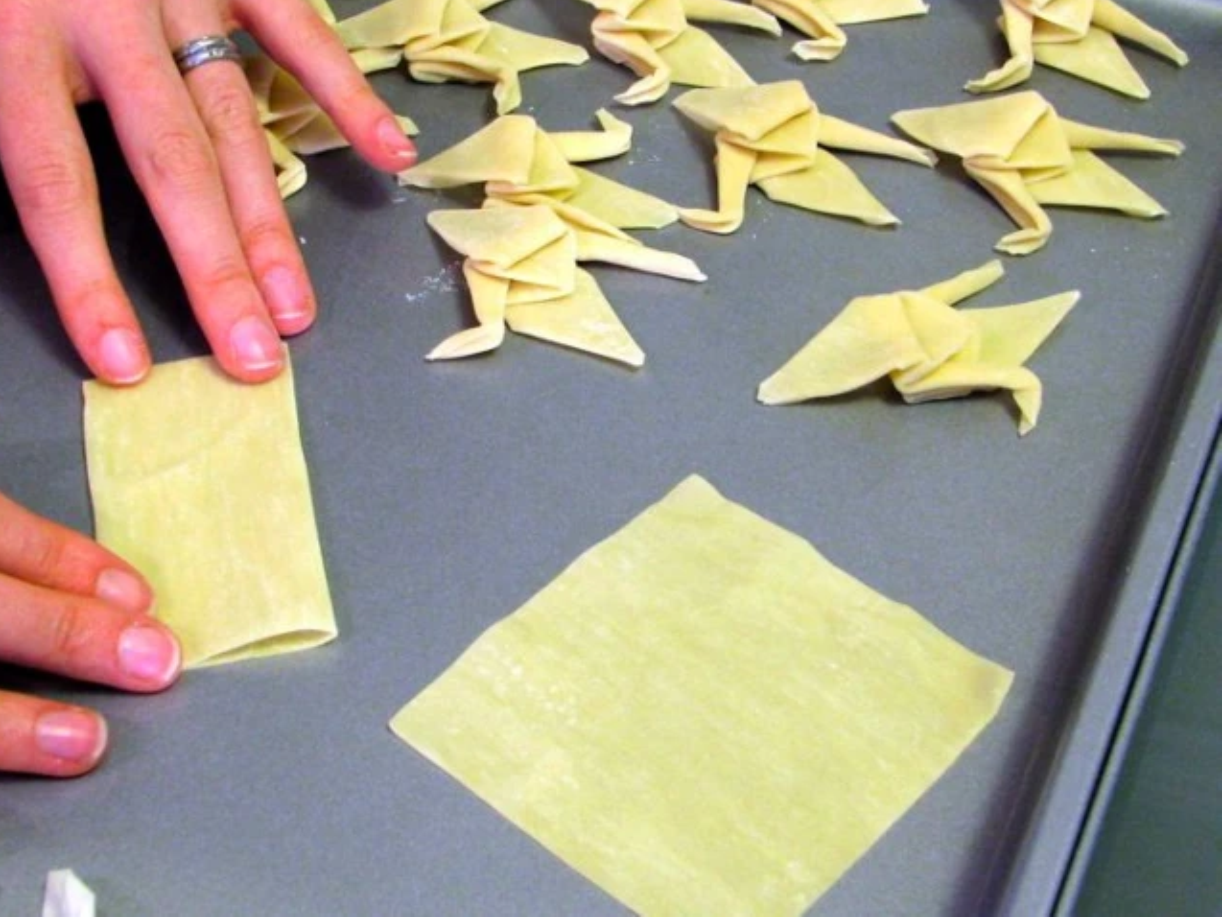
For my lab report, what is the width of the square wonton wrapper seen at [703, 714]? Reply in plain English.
About 8.6 centimeters.

